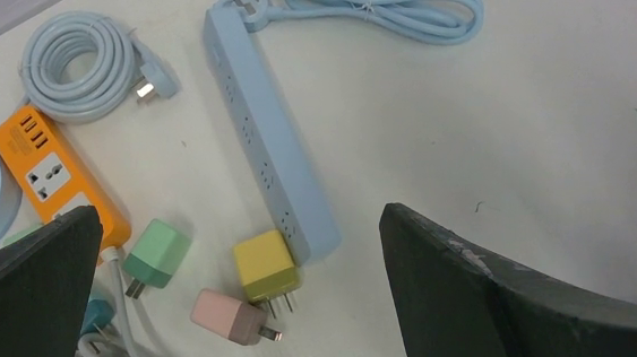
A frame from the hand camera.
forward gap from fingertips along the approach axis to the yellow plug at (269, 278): 2.9 in
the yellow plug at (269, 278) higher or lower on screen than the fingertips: lower
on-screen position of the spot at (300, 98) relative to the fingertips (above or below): above
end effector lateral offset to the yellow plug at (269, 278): 0.8 in right
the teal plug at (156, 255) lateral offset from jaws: 2.5 in left
